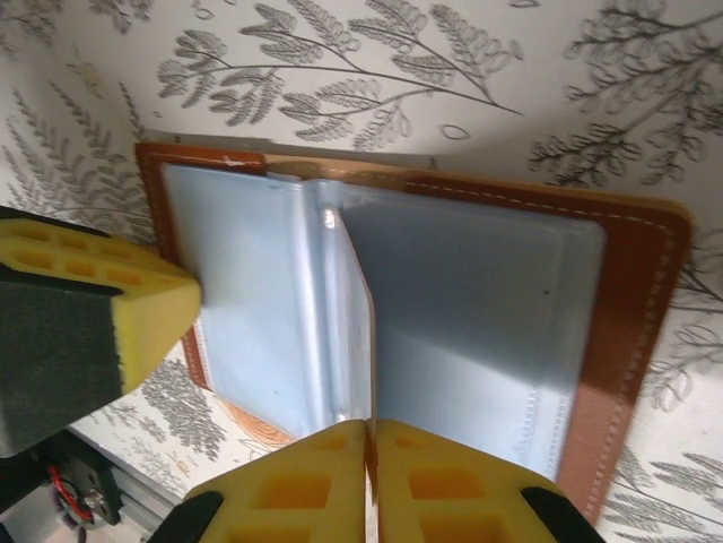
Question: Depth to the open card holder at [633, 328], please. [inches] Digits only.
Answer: 4

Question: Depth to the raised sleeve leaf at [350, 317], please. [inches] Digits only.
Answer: 5

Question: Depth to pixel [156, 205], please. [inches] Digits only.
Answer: 6

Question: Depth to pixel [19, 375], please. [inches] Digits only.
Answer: 5

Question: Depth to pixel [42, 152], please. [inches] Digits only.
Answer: 7

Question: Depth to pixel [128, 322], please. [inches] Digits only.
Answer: 5

